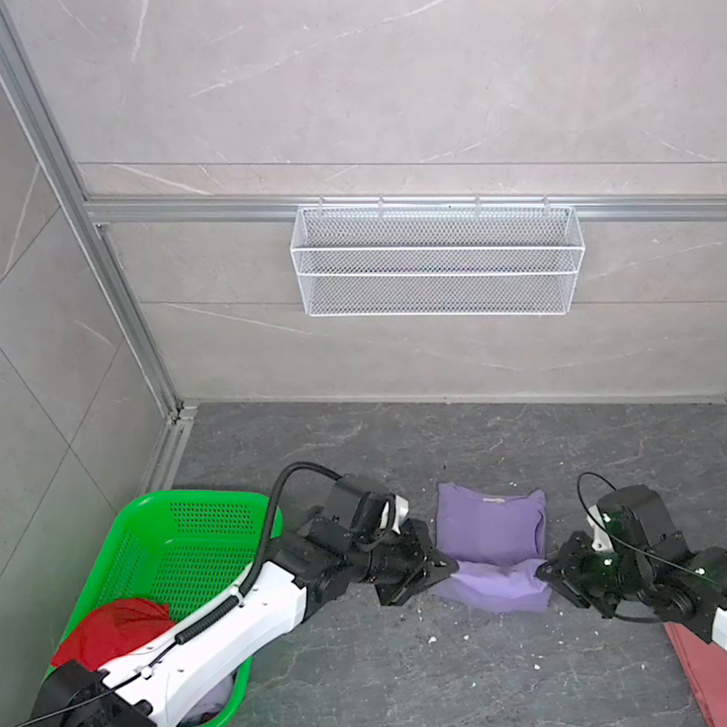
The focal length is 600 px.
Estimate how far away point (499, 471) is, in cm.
112.0
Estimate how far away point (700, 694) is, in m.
0.823
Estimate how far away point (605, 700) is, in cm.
85.5
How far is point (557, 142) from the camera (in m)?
0.867
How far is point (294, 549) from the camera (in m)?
0.603
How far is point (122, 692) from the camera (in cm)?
43.4
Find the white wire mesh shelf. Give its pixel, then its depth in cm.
(542, 262), 90.3 cm
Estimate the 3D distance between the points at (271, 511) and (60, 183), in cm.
64.3
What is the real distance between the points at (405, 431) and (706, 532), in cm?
57.8
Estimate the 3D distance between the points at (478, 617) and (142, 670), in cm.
57.2
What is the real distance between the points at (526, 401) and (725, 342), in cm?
39.7
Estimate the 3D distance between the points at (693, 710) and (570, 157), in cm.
82.2
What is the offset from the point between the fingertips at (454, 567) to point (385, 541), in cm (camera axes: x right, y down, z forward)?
-8.6, -4.7, -8.7
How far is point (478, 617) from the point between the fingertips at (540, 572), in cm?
17.2
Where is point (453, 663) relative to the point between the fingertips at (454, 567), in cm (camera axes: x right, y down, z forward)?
0.3, 16.2, 9.5
